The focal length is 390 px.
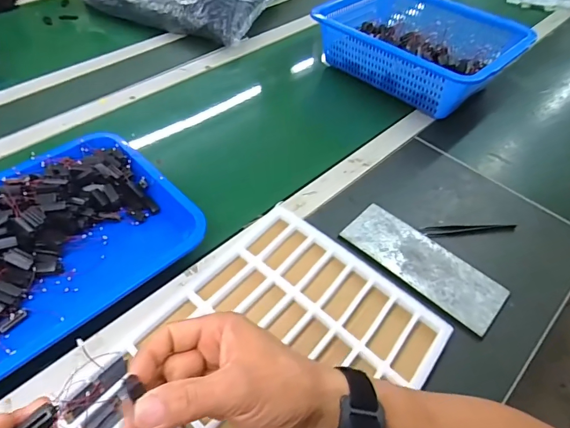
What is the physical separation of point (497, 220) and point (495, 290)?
0.112m

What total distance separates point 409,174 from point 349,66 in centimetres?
27.2

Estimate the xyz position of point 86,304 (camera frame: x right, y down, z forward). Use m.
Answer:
(-0.221, 0.100, 0.435)

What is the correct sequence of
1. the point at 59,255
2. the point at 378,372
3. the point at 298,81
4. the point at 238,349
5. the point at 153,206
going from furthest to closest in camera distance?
the point at 298,81
the point at 153,206
the point at 59,255
the point at 378,372
the point at 238,349

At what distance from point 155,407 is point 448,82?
1.906 feet

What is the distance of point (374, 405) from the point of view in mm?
282

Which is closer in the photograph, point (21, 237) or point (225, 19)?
point (21, 237)

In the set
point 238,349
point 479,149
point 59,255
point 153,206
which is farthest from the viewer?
point 479,149

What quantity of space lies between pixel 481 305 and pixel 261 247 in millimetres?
265

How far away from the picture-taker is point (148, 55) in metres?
0.789

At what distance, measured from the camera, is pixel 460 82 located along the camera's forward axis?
582 mm

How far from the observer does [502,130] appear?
1.379 metres

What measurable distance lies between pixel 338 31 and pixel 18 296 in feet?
2.098

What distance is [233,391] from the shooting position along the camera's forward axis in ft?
0.805

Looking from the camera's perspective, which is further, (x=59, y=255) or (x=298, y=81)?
(x=298, y=81)

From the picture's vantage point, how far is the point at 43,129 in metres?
0.628

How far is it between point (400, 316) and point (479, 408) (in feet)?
0.436

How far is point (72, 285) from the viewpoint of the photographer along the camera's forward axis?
1.495 feet

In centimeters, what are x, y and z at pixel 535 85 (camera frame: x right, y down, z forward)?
(77.1, -39.6, 122.5)

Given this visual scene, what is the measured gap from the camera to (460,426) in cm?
31.4

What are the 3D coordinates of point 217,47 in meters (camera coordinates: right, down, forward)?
(-0.141, -0.346, 0.812)

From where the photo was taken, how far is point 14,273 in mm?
436

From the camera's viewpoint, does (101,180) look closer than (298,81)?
Yes
